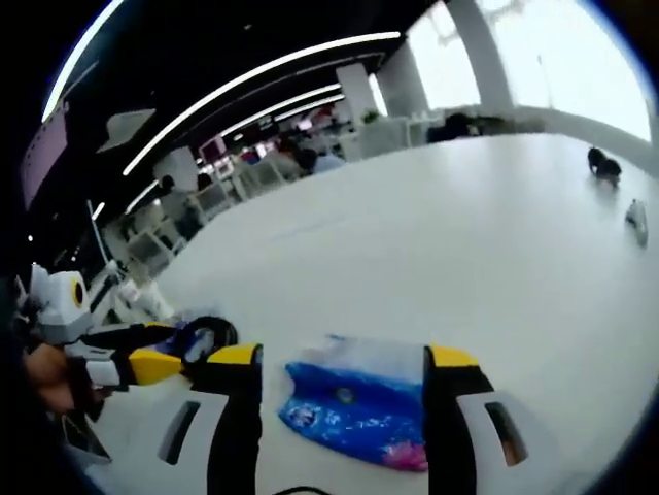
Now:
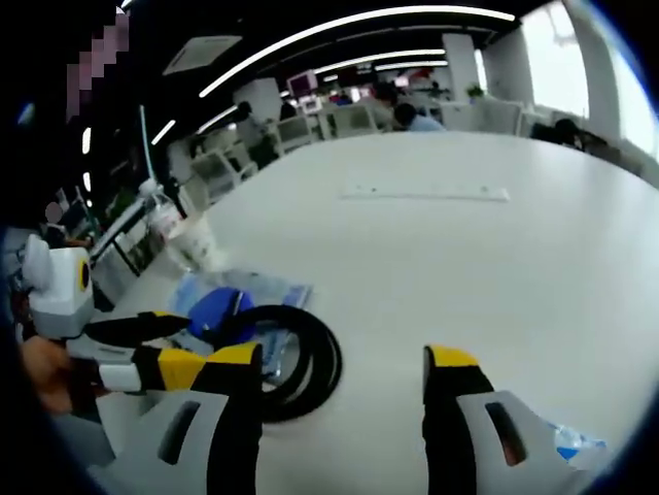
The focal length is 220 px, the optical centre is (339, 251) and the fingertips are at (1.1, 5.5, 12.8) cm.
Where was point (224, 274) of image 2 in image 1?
[177, 317]
